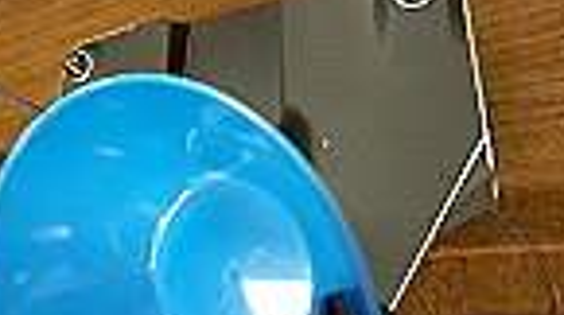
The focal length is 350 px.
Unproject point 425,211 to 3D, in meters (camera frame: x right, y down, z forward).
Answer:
(0.154, 0.058, 0.370)

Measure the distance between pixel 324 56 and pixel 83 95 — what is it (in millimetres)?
360

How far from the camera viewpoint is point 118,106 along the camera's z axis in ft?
0.474

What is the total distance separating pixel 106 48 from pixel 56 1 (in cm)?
44.0

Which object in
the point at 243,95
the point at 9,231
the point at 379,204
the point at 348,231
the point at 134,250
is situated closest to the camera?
the point at 348,231

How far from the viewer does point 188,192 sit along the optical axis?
18.7 cm

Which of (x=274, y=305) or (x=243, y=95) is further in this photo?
(x=243, y=95)

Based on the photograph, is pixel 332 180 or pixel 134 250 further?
pixel 332 180

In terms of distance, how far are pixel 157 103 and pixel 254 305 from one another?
0.103 metres

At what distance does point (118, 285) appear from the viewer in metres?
0.181

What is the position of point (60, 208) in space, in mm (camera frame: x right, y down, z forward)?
(-102, 23, 166)

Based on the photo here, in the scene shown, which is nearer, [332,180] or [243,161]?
[243,161]

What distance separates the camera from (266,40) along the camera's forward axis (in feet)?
1.765

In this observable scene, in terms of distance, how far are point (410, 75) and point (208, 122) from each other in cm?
33.4

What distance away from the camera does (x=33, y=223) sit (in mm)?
161

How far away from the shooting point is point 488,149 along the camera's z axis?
0.368 meters

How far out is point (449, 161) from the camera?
1.233 feet

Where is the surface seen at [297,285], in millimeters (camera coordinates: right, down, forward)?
(7, 60, 164)

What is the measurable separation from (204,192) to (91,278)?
6.7 cm

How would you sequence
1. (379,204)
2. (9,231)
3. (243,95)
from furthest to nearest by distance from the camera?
1. (243,95)
2. (379,204)
3. (9,231)

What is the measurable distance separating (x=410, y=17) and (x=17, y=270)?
43.9cm

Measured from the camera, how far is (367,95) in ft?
1.394

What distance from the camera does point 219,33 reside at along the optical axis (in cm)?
58.5
